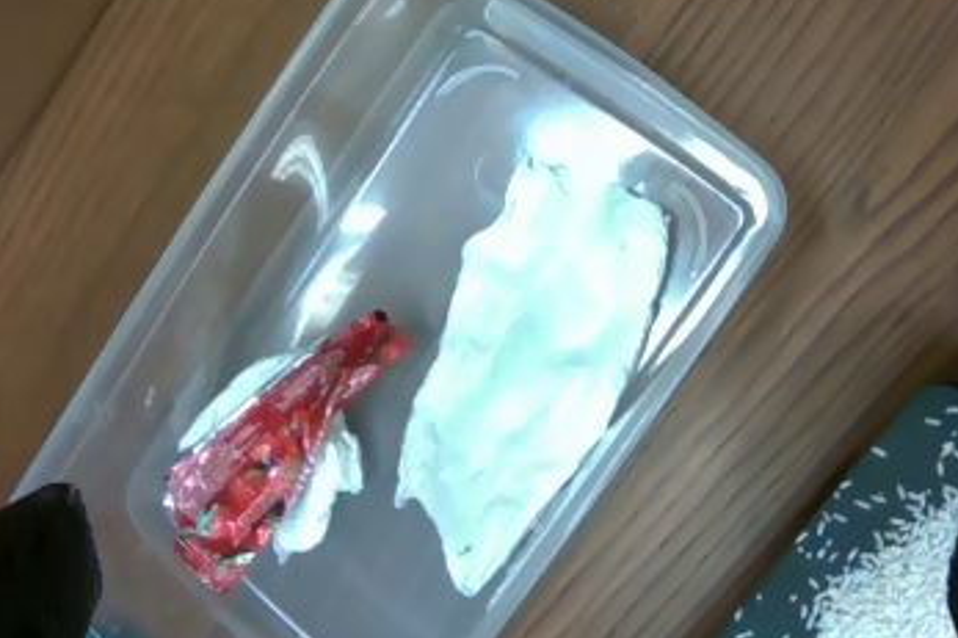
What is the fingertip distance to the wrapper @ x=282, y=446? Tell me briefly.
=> Measured at the fingertips, my distance to the wrapper @ x=282, y=446 is 333 mm.
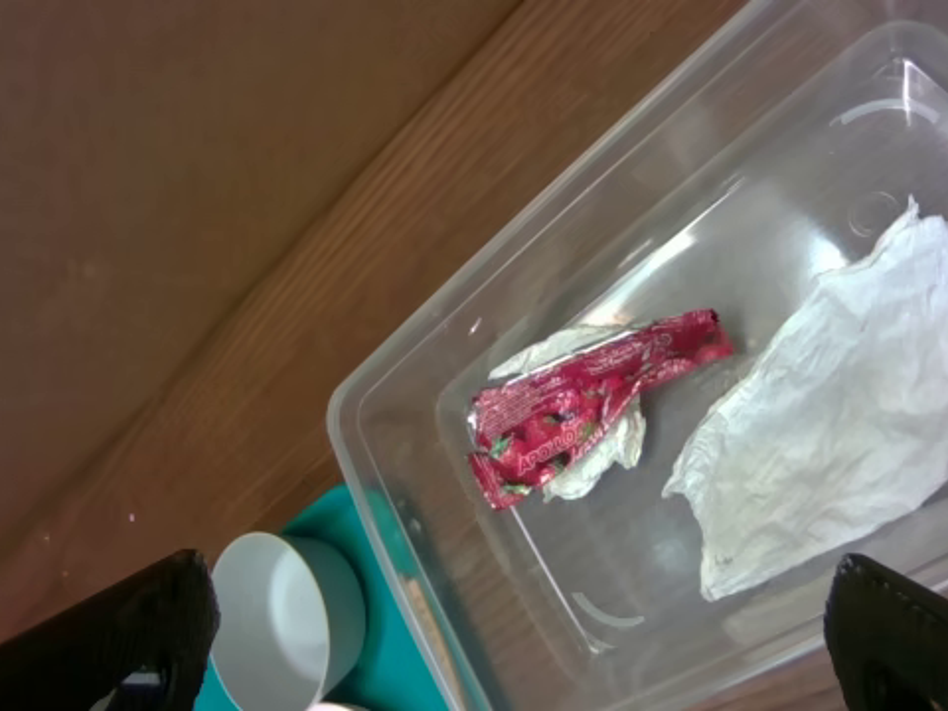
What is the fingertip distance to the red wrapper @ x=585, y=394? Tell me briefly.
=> Measured at the fingertips, my distance to the red wrapper @ x=585, y=394 is 218 mm.
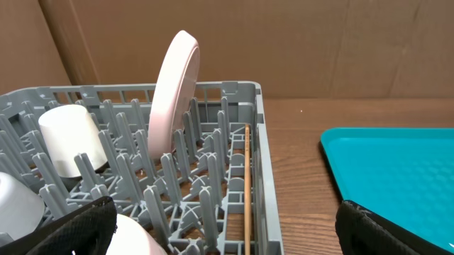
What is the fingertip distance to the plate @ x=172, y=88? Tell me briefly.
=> Measured at the fingertips, my distance to the plate @ x=172, y=88 is 185 mm.
